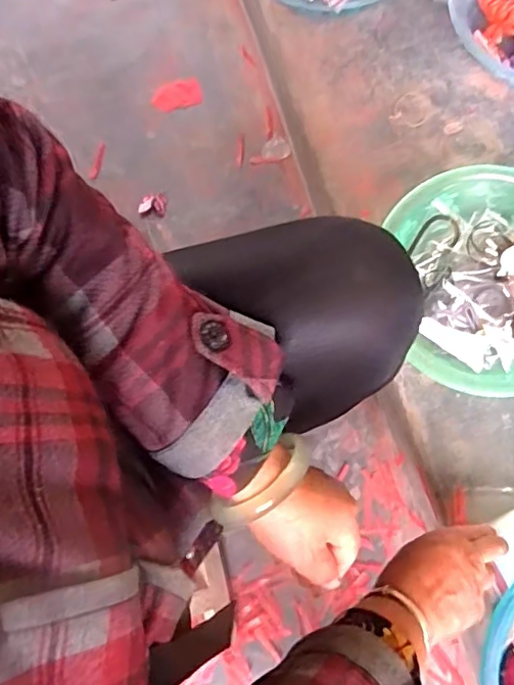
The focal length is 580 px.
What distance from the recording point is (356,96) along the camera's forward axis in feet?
2.29

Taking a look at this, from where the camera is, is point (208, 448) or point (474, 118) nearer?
point (208, 448)

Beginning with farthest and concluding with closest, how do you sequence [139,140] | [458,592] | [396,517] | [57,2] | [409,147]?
1. [57,2]
2. [139,140]
3. [396,517]
4. [409,147]
5. [458,592]

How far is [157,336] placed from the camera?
340 millimetres

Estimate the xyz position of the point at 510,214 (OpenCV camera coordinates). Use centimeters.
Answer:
(28.4, -14.3, 60.7)

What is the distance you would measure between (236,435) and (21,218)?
164 mm

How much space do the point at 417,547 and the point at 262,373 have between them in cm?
24.3

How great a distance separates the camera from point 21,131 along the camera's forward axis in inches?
12.13

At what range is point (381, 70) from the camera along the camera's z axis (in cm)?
70.2

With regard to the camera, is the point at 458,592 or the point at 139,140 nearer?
the point at 458,592

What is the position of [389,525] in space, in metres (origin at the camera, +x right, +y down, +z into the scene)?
(0.175, 0.233, 0.743)

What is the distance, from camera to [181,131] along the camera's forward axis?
930 millimetres

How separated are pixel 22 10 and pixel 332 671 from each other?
3.932 feet

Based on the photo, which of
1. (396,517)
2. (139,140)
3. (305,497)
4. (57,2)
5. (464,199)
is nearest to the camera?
(305,497)

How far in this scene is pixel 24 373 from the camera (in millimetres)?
245

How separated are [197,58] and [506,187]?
24.42 inches

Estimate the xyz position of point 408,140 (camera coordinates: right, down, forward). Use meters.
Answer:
(0.185, -0.247, 0.673)

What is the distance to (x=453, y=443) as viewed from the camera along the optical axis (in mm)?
584

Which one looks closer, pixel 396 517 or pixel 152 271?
pixel 152 271

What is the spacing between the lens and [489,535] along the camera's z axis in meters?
0.51

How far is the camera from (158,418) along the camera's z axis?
1.143 ft

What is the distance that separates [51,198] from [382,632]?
356 millimetres

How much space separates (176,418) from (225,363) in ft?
0.14
